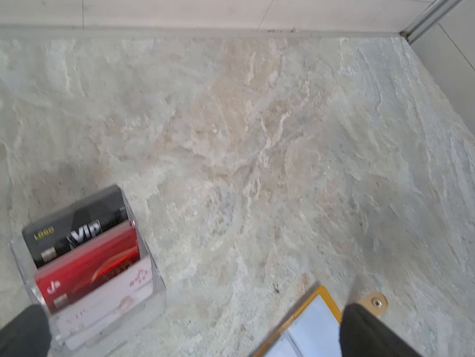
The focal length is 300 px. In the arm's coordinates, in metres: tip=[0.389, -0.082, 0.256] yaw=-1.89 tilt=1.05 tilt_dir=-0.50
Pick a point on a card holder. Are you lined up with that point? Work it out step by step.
Card holder: pixel (291, 351)
Spot straight below the gripper: (114, 342)
Gap right in the image ≈ 0.190 m
Gap up in the image ≈ -0.009 m
Image right, in the arm's axes = (cos(yaw), sin(yaw)) = (cos(-1.89), sin(-1.89)) = (-0.314, -0.949)
Image up, in the arm's axes = (-sin(yaw), cos(yaw)) = (0.949, -0.314)
Move = gap right * image right + gap up * image up = 0.190 * (-0.314, -0.949) + (-0.009) * (0.949, -0.314) = (-0.068, -0.177) m
Target = tip + move = (0.389, -0.082) + (-0.068, -0.177) = (0.321, -0.259) m
Distance to move = sqrt((-0.068)^2 + (-0.177)^2) = 0.190 m
Lined up (within 0.02 m)? 0.190 >= 0.02, so no
